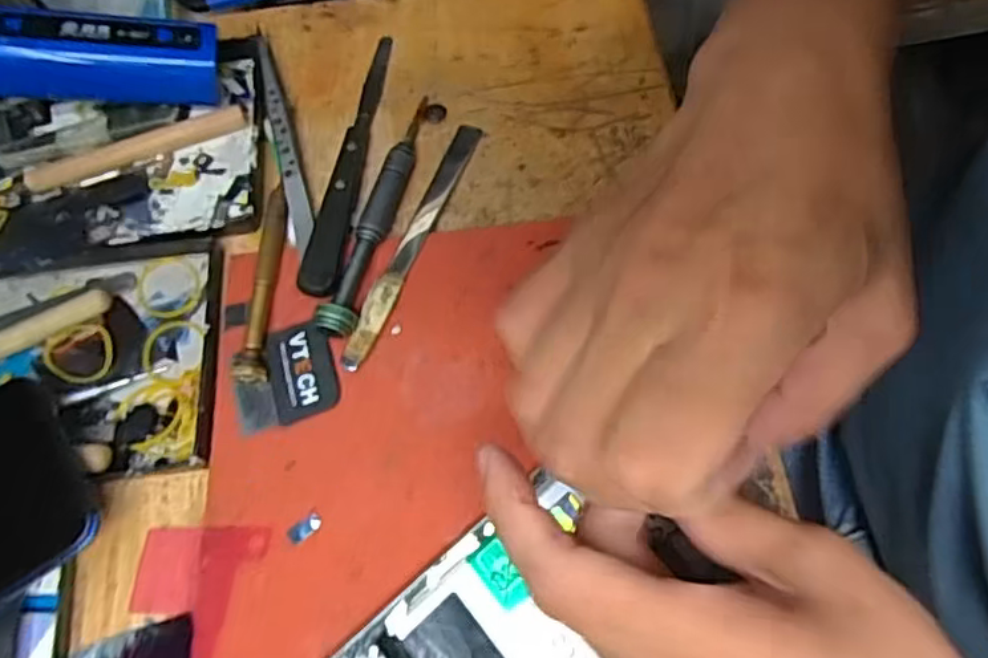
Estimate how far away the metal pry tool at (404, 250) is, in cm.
34.0
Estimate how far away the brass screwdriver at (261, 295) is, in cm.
32.8
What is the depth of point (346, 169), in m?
0.352
